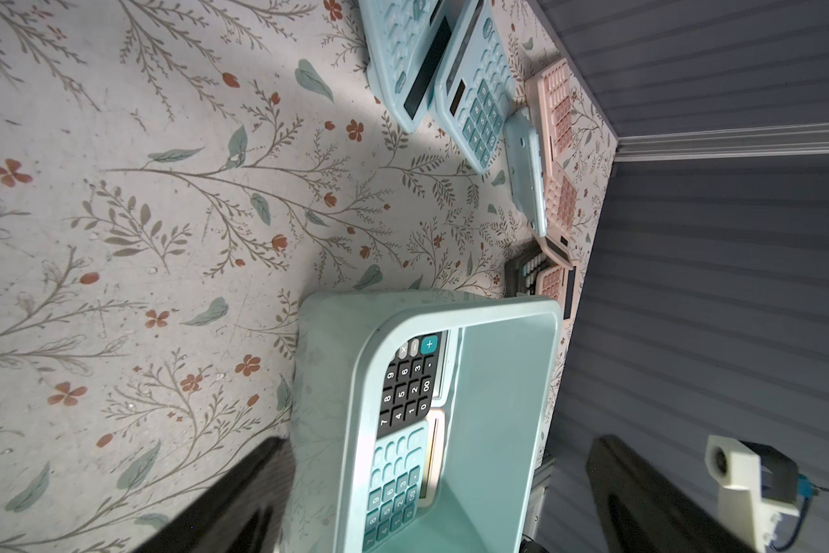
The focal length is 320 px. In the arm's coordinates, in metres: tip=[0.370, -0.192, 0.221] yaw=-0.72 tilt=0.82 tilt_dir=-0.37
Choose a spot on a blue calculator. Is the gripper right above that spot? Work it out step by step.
Blue calculator: at (473, 81)
Going straight down, the gripper lands at: (242, 301)
Error right in the image ~ 0.217 m
Error up in the image ~ 0.179 m
Image right, in the arm's axes = (cos(yaw), sin(yaw)) = (cos(-0.72), sin(-0.72)) = (0.752, -0.659)
Image up, in the arm's axes = (-sin(yaw), cos(yaw)) = (0.659, 0.752)
Move = error right * image right + error up * image up = 0.217 * (0.752, -0.659) + 0.179 * (0.659, 0.752) = (0.281, -0.008) m
Target = tip + move = (0.370, -0.192) + (0.281, -0.008) = (0.651, -0.200) m
Distance to move = sqrt(0.281**2 + (-0.008)**2) = 0.281 m
Lined up (within 0.02 m)? 0.281 >= 0.02, so no
